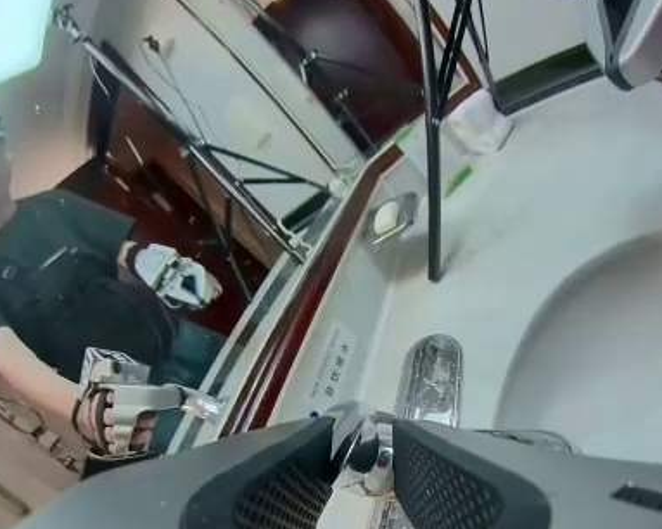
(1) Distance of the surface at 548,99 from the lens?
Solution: 42.9 cm.
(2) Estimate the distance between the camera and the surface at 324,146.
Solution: 77.6 cm.
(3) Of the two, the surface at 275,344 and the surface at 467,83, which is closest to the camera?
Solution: The surface at 275,344.
